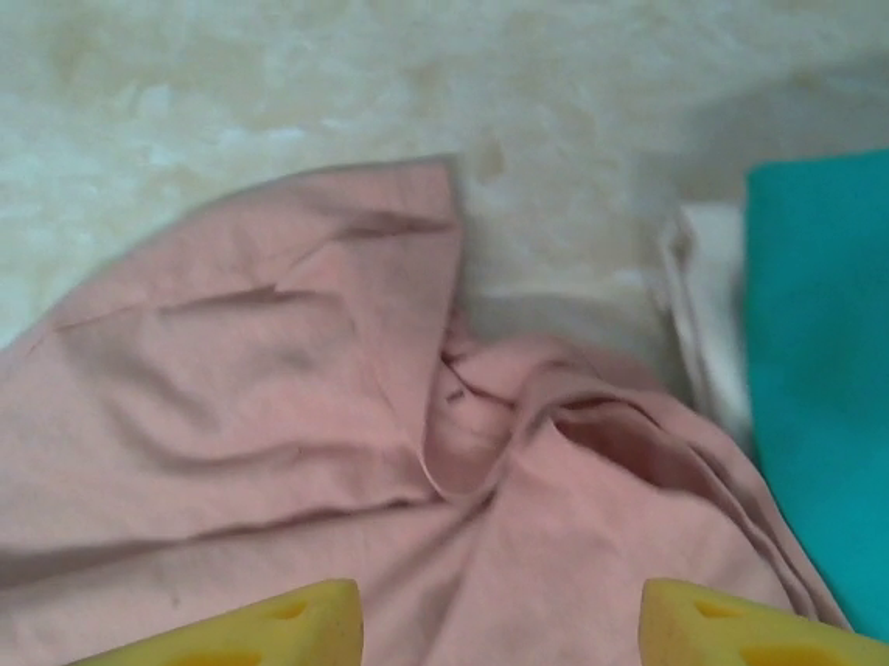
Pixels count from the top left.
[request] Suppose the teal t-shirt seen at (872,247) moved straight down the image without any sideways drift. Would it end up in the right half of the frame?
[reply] Yes
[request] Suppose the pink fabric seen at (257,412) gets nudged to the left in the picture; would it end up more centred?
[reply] No
